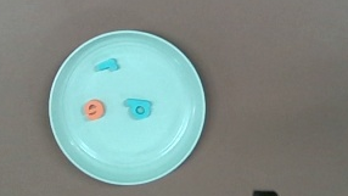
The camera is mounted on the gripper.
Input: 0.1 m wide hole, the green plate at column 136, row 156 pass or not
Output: No.
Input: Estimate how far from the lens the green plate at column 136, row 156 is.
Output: 62 cm.
